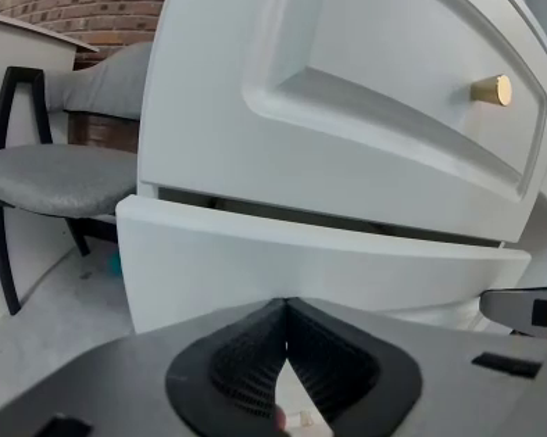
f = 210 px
A string stretched from the spot at pixel 286,147 to the spot at pixel 415,90 would measure 8.4 centimetres.
The spot at pixel 313,9 lies at roughly 7.1 centimetres from the camera.
The real-world distance between the spot at pixel 326,124 and the spot at pixel 313,9 is approximately 6.0 centimetres.
Comparing how far the spot at pixel 278,68 and the spot at pixel 183,293 are from the camera, the nearer is the spot at pixel 278,68.
From the viewpoint of this photo, the spot at pixel 286,147 is 10.1 centimetres away.
The real-world distance between the spot at pixel 235,203 and the spot at pixel 278,68 is approximately 7.5 centimetres.
